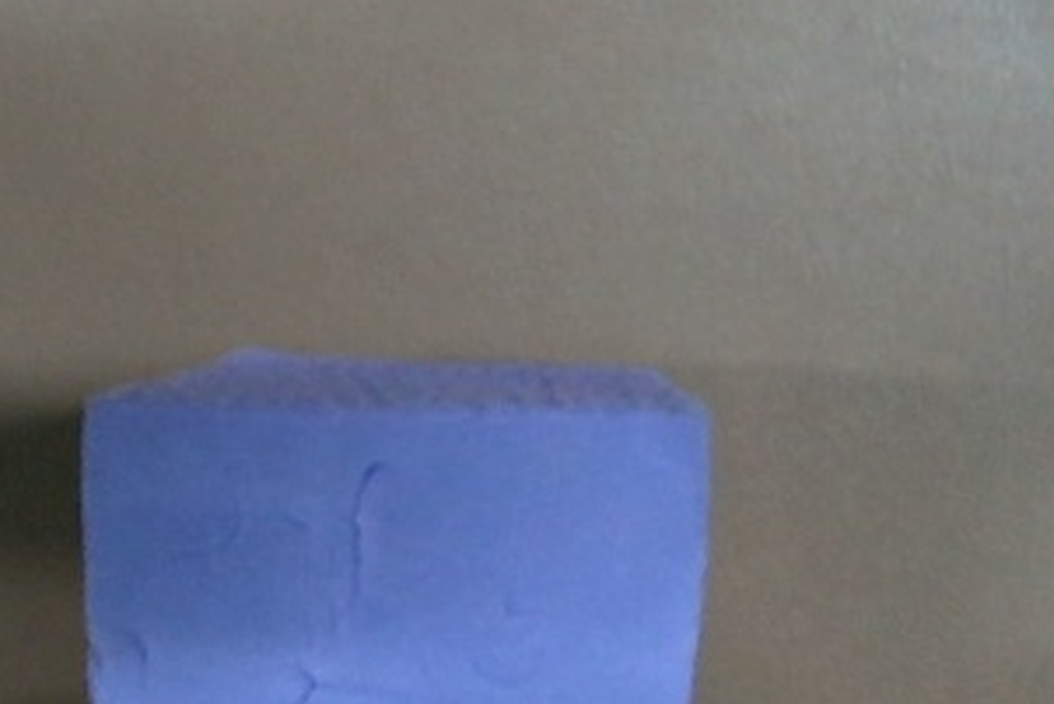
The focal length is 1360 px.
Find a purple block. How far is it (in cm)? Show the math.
Position in the image: (393, 593)
Edges: (93, 695), (688, 701)
Apparent size = sqrt((688 - 93)^2 + (701 - 695)^2) = 595 px
Physical size: about 5.4 cm
Depth = focal length * physical size / apparent size = 1360 * 5.4 / 595 = 12.3 cm
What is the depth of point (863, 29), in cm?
21.7
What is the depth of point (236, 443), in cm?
11.8
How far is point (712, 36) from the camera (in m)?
0.219
